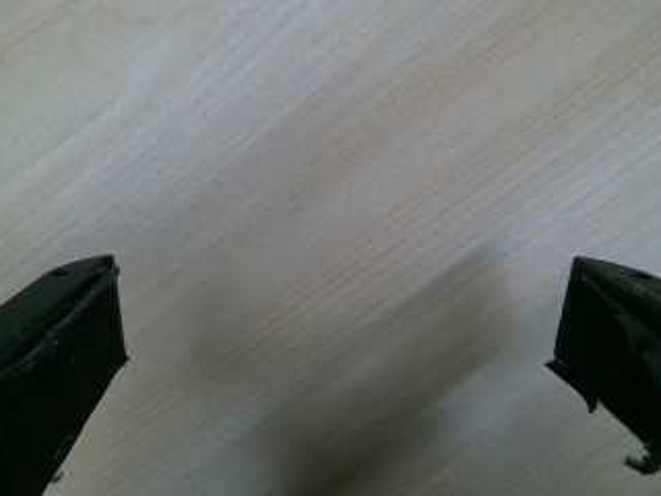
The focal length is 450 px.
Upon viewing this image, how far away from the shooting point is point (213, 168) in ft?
0.37

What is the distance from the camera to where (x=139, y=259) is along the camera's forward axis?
11.4 centimetres

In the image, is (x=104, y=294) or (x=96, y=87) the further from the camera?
(x=96, y=87)

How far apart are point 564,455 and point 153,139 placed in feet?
0.43

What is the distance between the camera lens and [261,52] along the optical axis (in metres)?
0.11

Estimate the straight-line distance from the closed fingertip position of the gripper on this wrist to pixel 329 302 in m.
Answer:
0.006

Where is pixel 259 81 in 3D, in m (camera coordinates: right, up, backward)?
(-0.018, 0.043, -0.114)

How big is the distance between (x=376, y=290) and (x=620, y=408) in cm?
5.5

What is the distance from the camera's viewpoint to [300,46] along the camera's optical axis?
11.4 cm

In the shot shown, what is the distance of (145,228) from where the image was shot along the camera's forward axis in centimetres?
11.4

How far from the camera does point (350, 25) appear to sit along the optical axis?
0.11 meters

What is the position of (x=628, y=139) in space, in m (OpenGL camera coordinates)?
(0.073, 0.027, -0.115)

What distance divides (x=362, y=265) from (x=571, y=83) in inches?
2.69

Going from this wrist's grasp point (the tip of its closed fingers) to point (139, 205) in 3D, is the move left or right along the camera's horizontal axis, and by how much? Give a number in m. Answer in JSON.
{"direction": "left", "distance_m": 0.051}

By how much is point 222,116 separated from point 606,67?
0.10 m

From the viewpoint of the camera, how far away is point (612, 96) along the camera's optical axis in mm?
115

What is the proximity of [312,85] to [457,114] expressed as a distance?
0.04m

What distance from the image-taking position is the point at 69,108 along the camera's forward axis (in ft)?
0.37

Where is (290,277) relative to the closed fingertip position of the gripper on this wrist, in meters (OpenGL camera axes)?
(-0.011, 0.000, 0.000)

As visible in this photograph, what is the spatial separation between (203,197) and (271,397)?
54 mm

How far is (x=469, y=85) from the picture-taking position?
115 millimetres

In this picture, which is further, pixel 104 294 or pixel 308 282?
pixel 308 282

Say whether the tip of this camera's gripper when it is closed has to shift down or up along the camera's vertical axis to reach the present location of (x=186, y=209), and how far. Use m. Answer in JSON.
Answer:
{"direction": "up", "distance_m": 0.017}

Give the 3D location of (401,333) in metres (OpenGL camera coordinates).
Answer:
(0.018, -0.022, -0.114)
